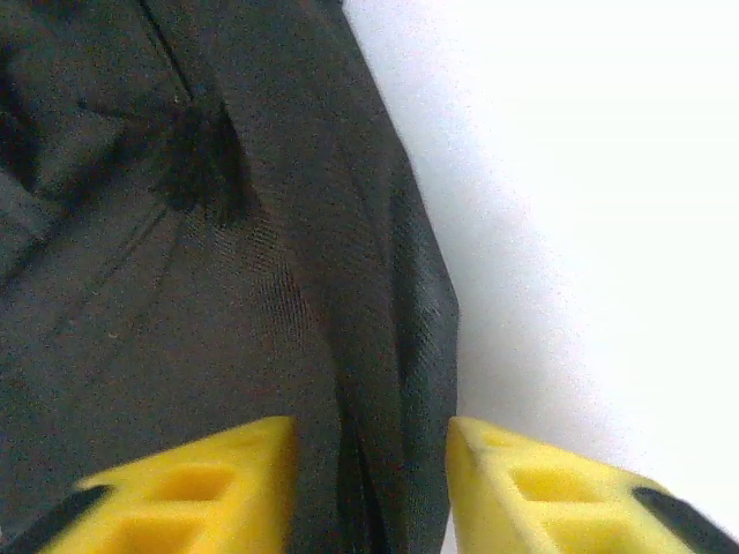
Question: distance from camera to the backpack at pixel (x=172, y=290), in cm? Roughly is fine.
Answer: 17 centimeters

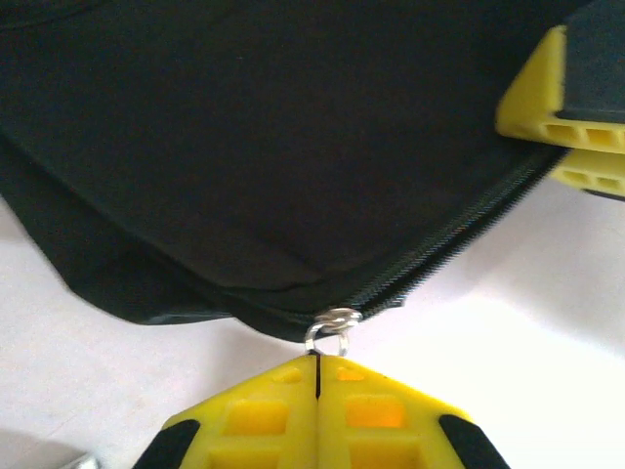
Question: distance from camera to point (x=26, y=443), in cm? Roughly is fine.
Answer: 17 centimeters

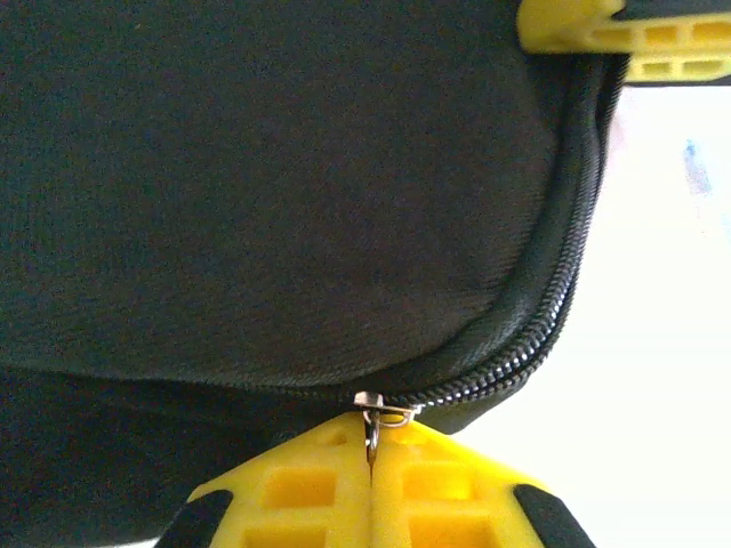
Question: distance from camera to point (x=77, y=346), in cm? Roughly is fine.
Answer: 9 centimeters

